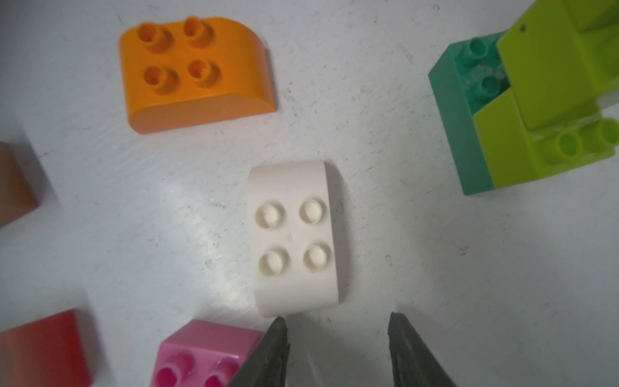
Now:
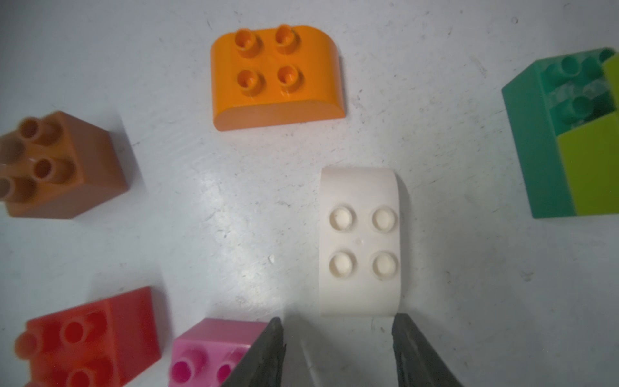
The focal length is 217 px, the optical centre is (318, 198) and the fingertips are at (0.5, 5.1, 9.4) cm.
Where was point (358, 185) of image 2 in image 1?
[286, 180]
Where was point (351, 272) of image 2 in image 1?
[283, 269]
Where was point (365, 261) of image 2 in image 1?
[297, 256]
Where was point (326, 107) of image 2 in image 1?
[252, 102]
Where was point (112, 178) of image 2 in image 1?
[18, 195]
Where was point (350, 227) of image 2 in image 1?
[279, 224]
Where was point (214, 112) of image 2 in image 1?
[128, 113]
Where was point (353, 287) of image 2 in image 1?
[287, 283]
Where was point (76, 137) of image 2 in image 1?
out of view
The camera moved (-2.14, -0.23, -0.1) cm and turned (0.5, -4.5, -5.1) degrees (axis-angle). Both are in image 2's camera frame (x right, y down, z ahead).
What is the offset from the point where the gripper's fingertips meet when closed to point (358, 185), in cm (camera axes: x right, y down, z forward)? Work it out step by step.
Match in image 1: (286, 180)
Lens distortion: small
With the camera's turn undone = (286, 180) rotated by (-0.5, 4.5, 5.1) degrees = (305, 180)
Disparity in x = 305 − 358 = -53 px
Pixels from centre = 305 − 318 = -13 px
Depth = (focal length × move right − pixels from centre × move ahead) ÷ disparity = (217 × (-2.14) − (-13) × (-0.1)) ÷ (-53) = (-464.38 − 1.3) ÷ (-53) = -465.68 ÷ (-53) = 8.8 cm
Right of the camera = (x − centre x) × depth ÷ focal length = (358 − 318) × 8.8 ÷ 217 = 1.6 cm
Down from the camera = (y − centre y) × depth ÷ focal length = (185 − 198) × 8.8 ÷ 217 = -0.5 cm
Offset = (right, down, depth) − fingertips = (1.6, -0.5, 8.8) − (0.5, 5.1, 9.4) = (1.1, -5.6, -0.6) cm
Would closing now pinch that exact spot? no
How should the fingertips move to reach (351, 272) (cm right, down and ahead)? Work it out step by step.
Match in image 1: (283, 269)
Lens distortion: small
With the camera's turn undone = (283, 269) rotated by (-0.5, 4.5, 5.1) degrees = (294, 268)
Disparity in x = 294 − 351 = -57 px
Pixels from centre = 294 − 318 = -24 px
Depth = (focal length × move right − pixels from centre × move ahead) ÷ disparity = (217 × (-2.14) − (-24) × (-0.1)) ÷ (-57) = (-464.38 − 2.4) ÷ (-57) = -466.78 ÷ (-57) = 8.2 cm
Right of the camera ≈ 1.2 cm
Down from the camera ≈ 2.6 cm
Offset = (right, down, depth) − fingertips = (1.2, 2.6, 8.2) − (0.5, 5.1, 9.4) = (0.7, -2.5, -1.2) cm
Would closing now pinch that exact spot? no
